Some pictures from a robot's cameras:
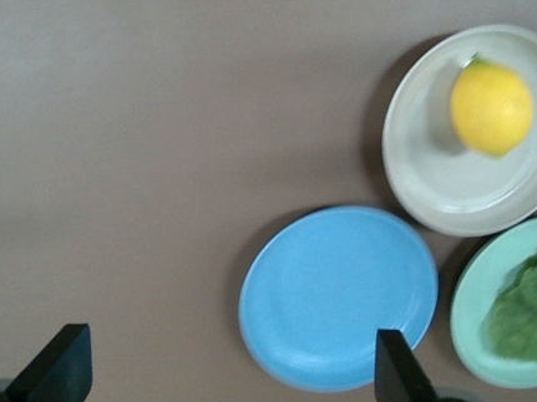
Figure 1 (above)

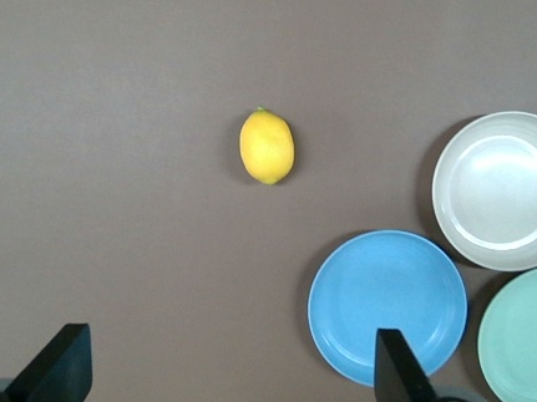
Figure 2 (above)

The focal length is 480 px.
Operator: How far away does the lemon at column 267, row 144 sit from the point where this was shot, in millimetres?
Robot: About 553 mm.
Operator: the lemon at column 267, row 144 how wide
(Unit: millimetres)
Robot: About 64 mm.
